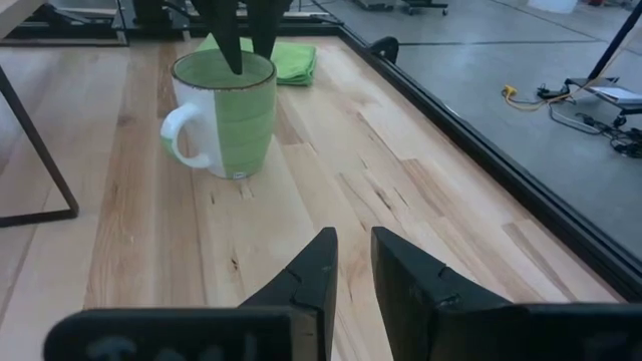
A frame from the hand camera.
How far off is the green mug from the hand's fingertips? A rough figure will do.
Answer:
About 20 centimeters straight-line.
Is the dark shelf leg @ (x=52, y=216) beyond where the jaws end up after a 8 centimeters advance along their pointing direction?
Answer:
Yep.
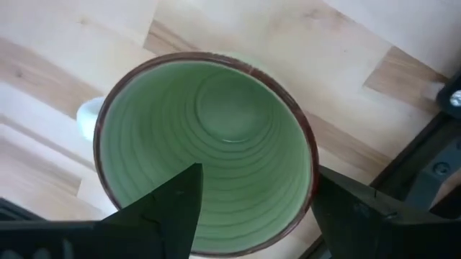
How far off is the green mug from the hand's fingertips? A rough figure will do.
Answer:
About 7 centimeters straight-line.
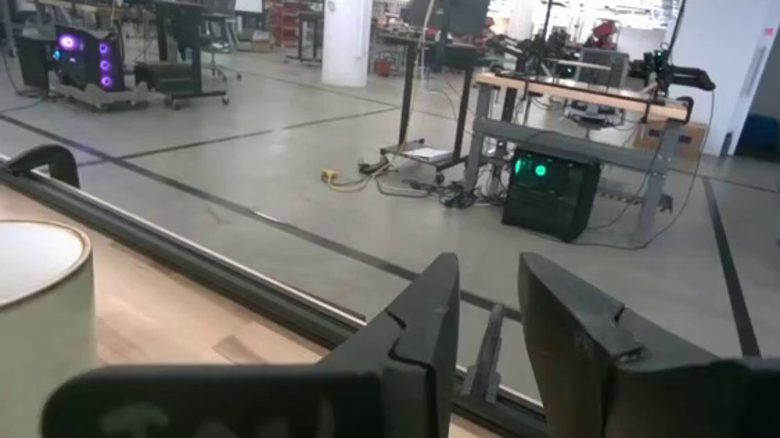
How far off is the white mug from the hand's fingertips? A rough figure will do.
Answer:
About 20 centimeters straight-line.
